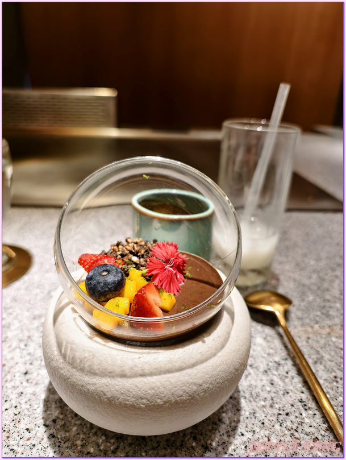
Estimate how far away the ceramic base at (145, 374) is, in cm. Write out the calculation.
Edge pixels: (43, 356), (249, 356)
Actual size ~ 13.4 cm
Size in pixels = 249 - 43 = 206 px
Focal length ~ 310 px
Distance from the camera = focal length * actual size / size in pixels = 310 * 13.4 / 206 = 20.2 cm
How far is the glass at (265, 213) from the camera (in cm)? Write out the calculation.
Edge pixels: (265, 119), (236, 285)
Actual size ~ 15.3 cm
Size in pixels = sqrt((265 - 236)**2 + (285 - 119)**2) = 169 px
Distance from the camera = focal length * actual size / size in pixels = 310 * 15.3 / 169 = 28.1 cm
